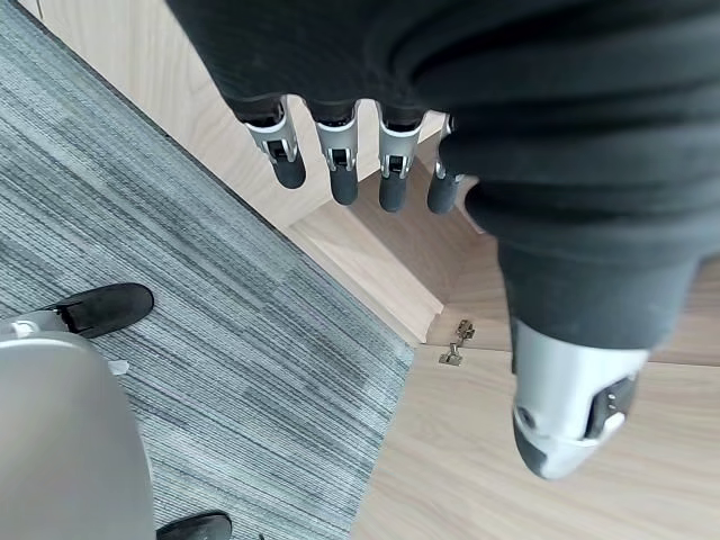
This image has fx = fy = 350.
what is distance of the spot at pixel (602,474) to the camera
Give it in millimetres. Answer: It's 436 millimetres away.
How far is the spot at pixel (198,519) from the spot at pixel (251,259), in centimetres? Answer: The distance is about 43.3 centimetres.
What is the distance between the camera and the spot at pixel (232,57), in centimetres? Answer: Depth: 7.1 centimetres.
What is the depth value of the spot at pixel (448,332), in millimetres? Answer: Roughly 746 millimetres from the viewpoint.
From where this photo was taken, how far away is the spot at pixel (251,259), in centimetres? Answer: Approximately 63.5 centimetres.
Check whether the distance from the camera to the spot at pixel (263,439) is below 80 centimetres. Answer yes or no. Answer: yes
